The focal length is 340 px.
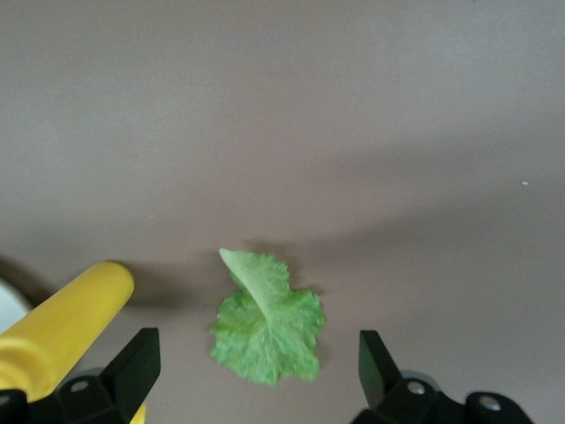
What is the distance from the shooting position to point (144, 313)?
0.346 m

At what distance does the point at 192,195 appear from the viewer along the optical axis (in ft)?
1.054

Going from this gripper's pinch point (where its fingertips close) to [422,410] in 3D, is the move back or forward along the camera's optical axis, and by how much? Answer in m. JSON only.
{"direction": "back", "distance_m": 0.069}

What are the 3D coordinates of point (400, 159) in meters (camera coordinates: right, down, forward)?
(0.110, -0.051, 0.324)

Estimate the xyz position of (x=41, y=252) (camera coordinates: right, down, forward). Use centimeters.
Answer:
(-23.5, 3.7, 32.6)

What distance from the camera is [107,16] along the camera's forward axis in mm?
282

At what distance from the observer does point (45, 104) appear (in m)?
0.296

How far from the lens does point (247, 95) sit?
0.995ft

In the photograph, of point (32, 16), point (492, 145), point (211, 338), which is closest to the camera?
point (32, 16)

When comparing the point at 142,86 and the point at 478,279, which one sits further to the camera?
the point at 478,279

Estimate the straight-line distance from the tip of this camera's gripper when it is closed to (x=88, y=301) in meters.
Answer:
0.169

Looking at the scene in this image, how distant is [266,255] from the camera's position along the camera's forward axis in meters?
0.312

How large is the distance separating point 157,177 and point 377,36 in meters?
0.234

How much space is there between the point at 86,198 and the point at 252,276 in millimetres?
172

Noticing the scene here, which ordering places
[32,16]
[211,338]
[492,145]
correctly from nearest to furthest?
[32,16] → [492,145] → [211,338]

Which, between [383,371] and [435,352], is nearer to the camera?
[383,371]

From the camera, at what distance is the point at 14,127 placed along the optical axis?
11.77 inches

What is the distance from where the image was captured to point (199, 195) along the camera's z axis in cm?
32.2

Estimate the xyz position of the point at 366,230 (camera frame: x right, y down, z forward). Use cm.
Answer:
(8.1, 1.7, 33.9)

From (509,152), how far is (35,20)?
43.8 cm

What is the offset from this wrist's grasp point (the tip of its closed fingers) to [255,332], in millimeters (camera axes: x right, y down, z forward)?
(-18, 58, 172)

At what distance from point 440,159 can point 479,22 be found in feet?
0.402

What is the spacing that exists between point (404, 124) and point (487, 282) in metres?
0.191

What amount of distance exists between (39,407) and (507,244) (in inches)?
15.49

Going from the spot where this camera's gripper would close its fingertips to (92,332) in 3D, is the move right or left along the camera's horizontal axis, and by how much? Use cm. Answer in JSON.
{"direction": "left", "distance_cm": 13.0}

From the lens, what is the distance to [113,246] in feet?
1.077

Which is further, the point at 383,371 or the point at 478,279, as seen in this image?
the point at 478,279
